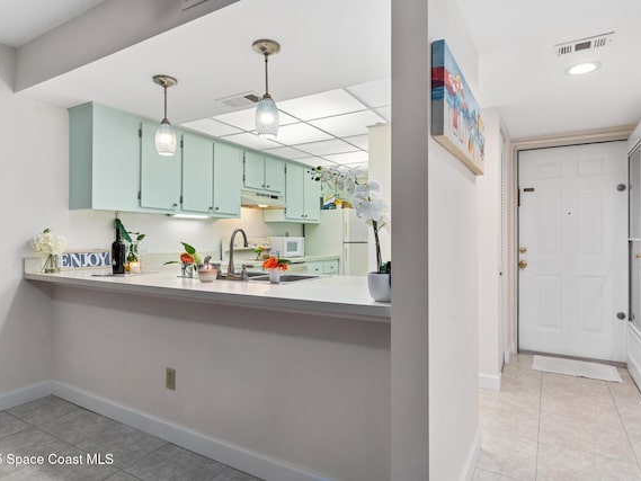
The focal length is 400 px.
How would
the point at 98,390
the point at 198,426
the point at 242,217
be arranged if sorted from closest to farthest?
the point at 198,426 → the point at 98,390 → the point at 242,217

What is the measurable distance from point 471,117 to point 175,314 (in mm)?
1932

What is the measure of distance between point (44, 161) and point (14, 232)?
0.56m

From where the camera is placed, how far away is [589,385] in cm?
324

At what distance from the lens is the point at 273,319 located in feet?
6.41

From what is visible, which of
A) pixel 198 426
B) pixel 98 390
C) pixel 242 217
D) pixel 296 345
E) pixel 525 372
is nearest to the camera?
pixel 296 345

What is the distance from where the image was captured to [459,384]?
1856 millimetres

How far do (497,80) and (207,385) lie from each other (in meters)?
2.64

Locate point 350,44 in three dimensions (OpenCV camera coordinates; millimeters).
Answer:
(162, -1049, 2140)

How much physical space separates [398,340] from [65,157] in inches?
118

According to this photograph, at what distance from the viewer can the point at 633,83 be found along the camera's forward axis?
2.71 metres

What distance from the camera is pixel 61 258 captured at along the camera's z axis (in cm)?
298

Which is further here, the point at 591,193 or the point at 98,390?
the point at 591,193

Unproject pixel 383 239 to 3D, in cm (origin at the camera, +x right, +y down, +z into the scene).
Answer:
(64, -1, 403)

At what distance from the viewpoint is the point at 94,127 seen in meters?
2.97

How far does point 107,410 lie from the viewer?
265 centimetres

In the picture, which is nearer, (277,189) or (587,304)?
(587,304)

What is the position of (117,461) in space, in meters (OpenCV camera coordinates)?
(-1.08, 1.17, 2.12)

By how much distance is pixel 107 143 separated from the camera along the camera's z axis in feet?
10.0

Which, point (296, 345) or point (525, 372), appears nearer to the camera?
point (296, 345)

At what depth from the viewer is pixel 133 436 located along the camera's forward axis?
7.86ft

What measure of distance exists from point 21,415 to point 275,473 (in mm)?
1948

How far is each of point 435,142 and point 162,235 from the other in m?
3.26
